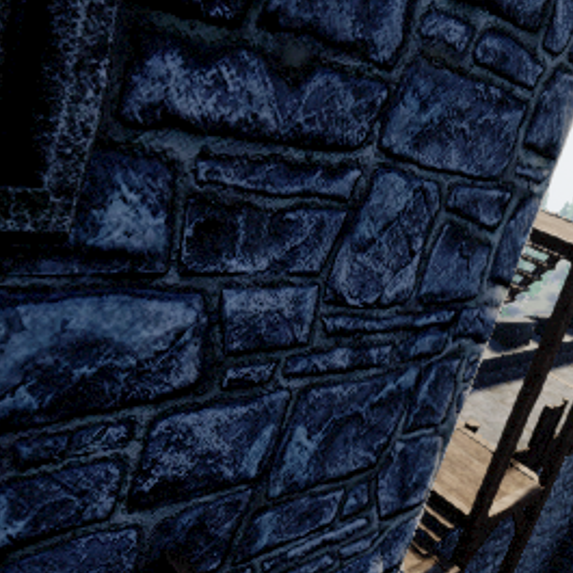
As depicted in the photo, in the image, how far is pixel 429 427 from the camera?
16.5ft

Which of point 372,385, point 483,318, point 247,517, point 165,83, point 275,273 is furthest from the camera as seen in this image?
point 483,318

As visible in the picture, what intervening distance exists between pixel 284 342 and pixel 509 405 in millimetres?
19360

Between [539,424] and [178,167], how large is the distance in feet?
52.9

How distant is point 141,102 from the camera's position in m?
2.51

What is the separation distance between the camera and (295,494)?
4.22 meters

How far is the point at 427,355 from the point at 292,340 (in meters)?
1.35

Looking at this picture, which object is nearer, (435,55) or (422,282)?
(435,55)

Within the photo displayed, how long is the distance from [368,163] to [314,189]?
358 millimetres

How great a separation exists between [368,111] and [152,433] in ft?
5.94

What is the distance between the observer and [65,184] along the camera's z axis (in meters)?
2.32

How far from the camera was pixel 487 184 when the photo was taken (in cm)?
420

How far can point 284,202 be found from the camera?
124 inches

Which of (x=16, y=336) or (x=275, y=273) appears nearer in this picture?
(x=16, y=336)

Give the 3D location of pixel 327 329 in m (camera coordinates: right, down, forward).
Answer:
(0.24, 0.24, 3.76)

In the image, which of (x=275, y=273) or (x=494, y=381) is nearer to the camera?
(x=275, y=273)

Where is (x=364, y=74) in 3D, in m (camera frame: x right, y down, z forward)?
(0.37, -0.97, 3.15)

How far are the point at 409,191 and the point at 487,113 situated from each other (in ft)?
2.28

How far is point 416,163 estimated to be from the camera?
366cm

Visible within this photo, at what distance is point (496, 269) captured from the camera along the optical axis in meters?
4.72

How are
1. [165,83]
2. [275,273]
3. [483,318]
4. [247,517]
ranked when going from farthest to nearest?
1. [483,318]
2. [247,517]
3. [275,273]
4. [165,83]

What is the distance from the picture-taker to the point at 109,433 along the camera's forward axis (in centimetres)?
305

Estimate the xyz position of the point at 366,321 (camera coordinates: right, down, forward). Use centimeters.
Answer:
(47, 20, 396)
